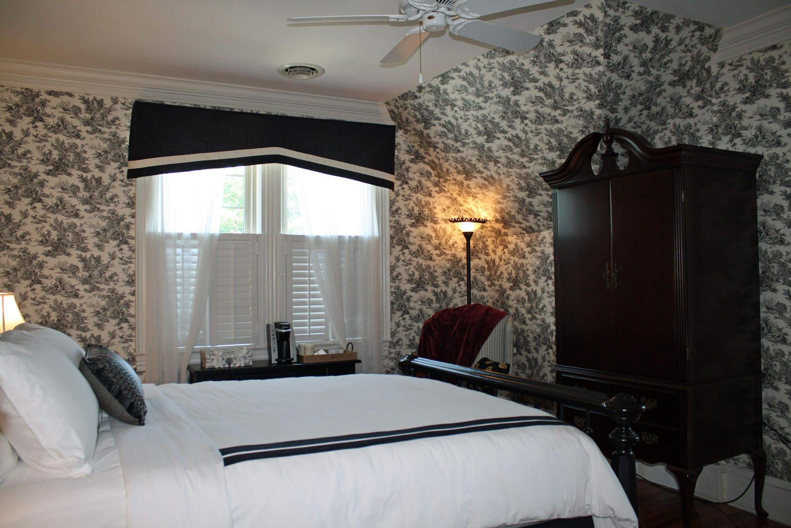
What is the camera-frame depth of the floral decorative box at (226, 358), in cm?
374.6
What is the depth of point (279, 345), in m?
3.904
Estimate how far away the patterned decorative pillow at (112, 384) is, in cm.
194.0
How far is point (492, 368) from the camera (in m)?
3.473
